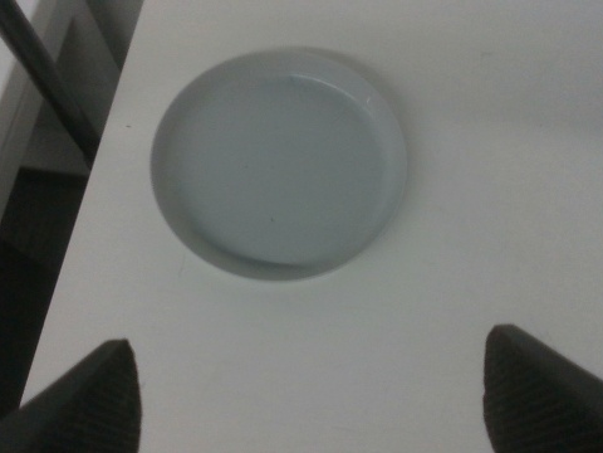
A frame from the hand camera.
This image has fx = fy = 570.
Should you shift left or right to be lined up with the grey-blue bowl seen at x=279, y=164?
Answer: Easy: left.
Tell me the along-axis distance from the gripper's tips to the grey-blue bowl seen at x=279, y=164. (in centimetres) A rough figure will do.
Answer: 31cm more.
